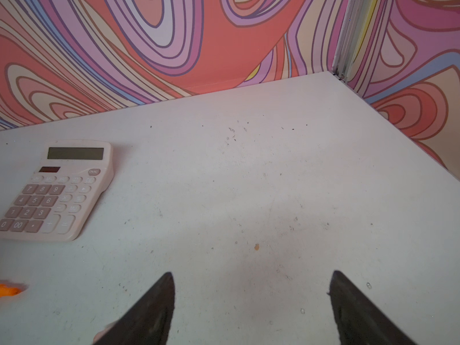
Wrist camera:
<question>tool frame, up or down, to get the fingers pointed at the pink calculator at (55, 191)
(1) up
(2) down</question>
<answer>2</answer>
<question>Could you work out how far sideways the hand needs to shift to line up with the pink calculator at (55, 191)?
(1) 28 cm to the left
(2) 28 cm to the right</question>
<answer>1</answer>
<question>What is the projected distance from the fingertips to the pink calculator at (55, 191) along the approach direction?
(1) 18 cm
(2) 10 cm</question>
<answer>1</answer>
